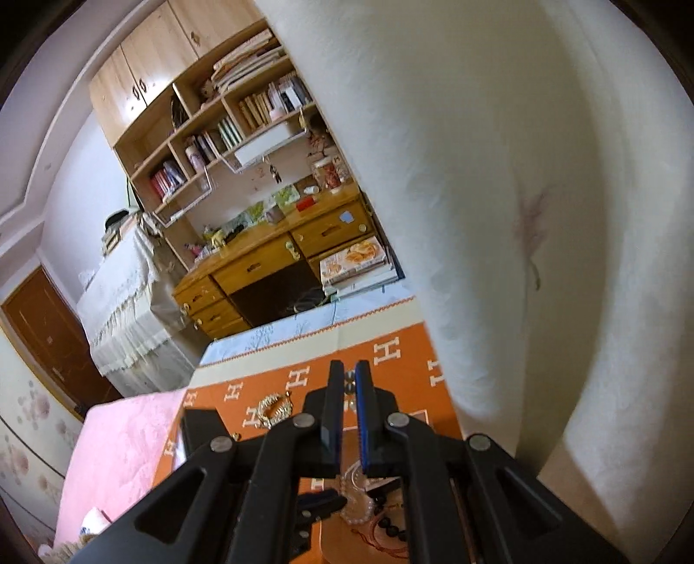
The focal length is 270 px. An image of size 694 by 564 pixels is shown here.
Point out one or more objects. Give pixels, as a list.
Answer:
- pink quilt [117, 456]

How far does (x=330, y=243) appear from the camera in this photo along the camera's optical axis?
1.147m

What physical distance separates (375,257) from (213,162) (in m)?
1.007

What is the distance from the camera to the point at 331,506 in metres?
0.187

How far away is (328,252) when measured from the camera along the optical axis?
117.4 centimetres

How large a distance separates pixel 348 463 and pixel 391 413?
0.272m

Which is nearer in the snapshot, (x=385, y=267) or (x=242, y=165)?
(x=385, y=267)

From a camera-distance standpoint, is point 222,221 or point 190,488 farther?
point 222,221

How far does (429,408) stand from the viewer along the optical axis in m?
0.318

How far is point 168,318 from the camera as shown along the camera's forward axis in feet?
4.407

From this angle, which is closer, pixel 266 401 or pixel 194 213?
pixel 266 401

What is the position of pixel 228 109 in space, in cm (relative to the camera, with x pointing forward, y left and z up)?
(95.9, 59.3, 93.5)

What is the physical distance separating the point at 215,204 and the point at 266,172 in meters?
0.418

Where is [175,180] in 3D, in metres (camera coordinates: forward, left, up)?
(1.263, 1.067, 0.729)

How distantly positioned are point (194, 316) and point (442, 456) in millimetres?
1632

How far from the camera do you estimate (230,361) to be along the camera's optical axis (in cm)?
61.6

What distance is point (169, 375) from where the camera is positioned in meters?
1.541

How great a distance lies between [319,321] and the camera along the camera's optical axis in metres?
0.582
